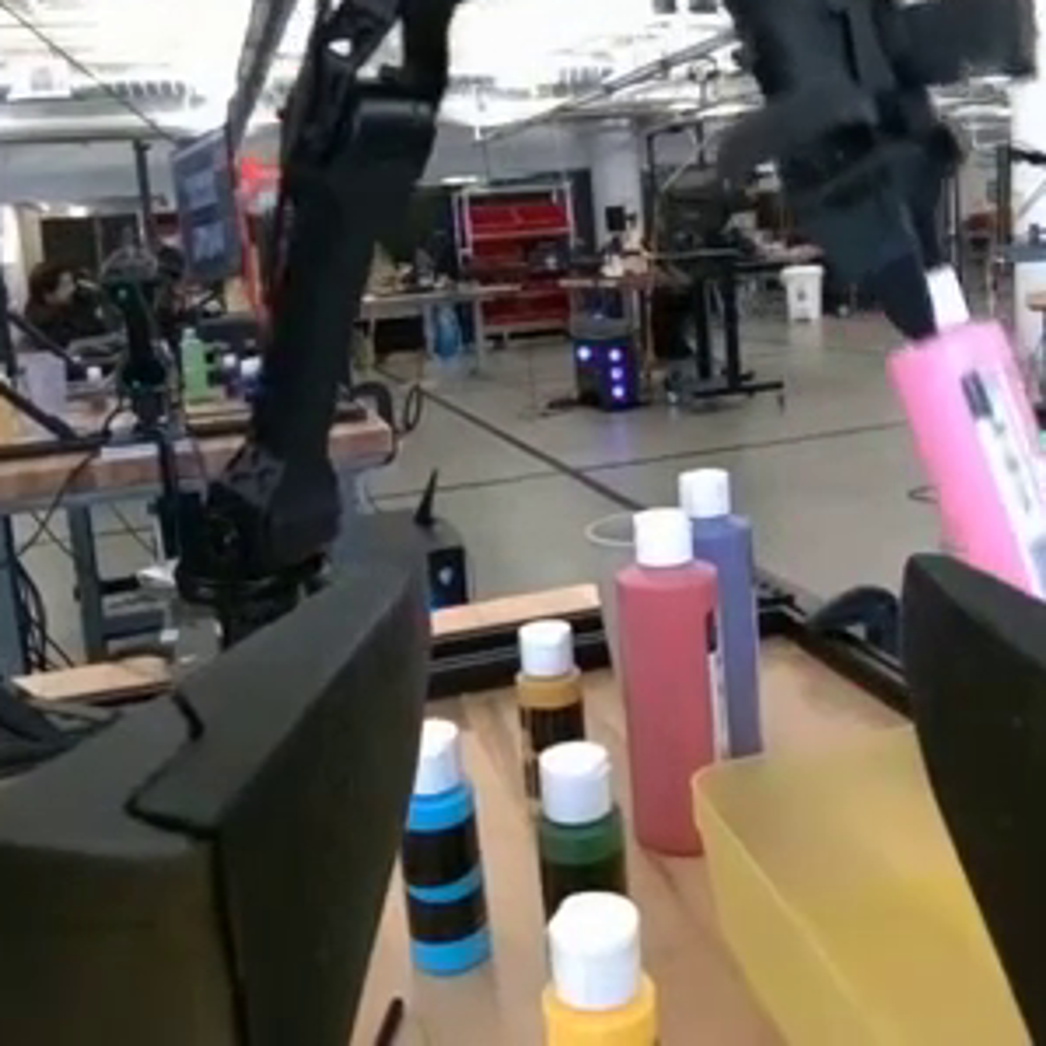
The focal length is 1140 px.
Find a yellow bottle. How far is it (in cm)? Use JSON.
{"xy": [596, 998], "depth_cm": 32.3}
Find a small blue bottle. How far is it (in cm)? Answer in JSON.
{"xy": [442, 865], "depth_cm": 45.8}
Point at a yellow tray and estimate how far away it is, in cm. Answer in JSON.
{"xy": [851, 928], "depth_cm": 47.6}
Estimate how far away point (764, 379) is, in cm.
597.3
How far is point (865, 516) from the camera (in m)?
3.897
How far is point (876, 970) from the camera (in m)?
0.449
